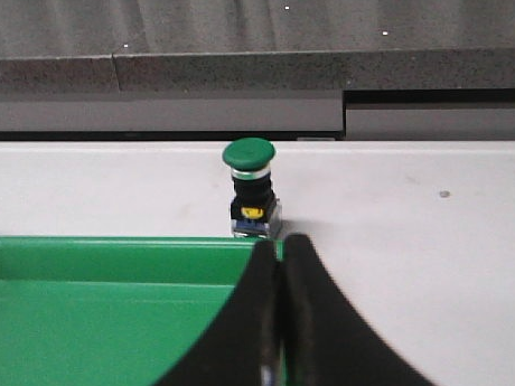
- how far should the hand go to the side and up or down to be in front of the green tray at (37, 321)
(Unit: m)
- left 0.161 m; down 0.175 m
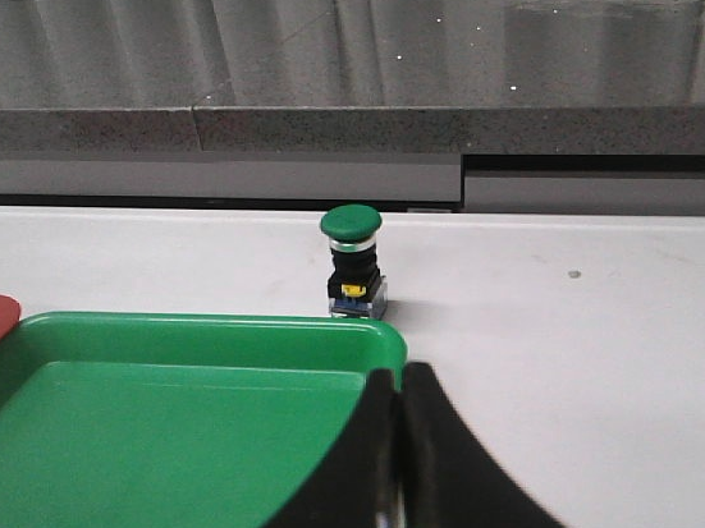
- how far should the hand go to the side and up or down to be in front of the green tray at (151, 436)
(Unit: m)
- left 0.135 m; down 0.147 m
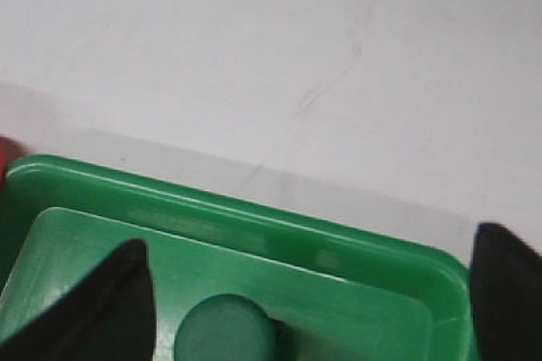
- how far should the hand go to the side and up or down to be in front of the green tray at (375, 309)
(Unit: m)
- right 0.030 m; down 0.135 m
